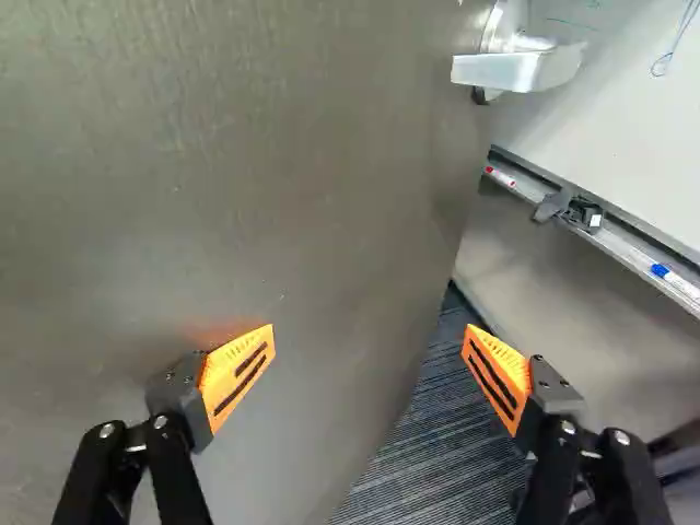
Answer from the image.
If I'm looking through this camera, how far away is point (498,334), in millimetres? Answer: 1166 millimetres.
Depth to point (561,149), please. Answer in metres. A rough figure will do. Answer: 0.66 metres.
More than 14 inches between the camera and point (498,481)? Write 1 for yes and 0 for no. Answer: 1
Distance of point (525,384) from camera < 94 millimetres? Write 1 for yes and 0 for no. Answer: 0
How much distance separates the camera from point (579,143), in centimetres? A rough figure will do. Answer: 62 centimetres.
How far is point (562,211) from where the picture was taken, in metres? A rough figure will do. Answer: 0.62 metres.
